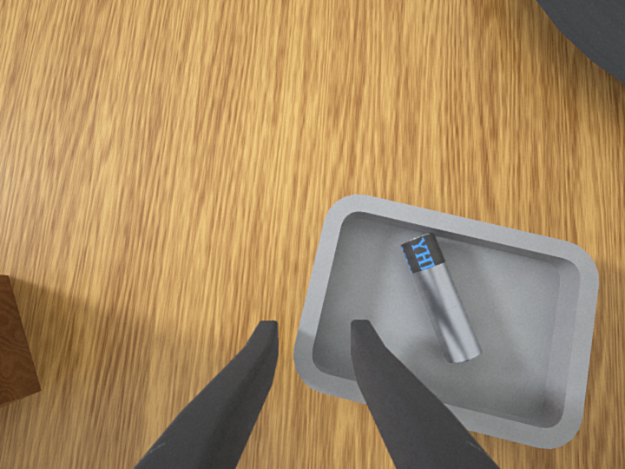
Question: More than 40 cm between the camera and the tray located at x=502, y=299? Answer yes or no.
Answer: No

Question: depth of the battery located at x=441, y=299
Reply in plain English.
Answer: Roughly 15.2 cm from the viewpoint.

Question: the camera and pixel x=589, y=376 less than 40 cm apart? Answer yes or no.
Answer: Yes

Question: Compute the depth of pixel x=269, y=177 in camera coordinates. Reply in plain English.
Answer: Depth: 17.8 cm.

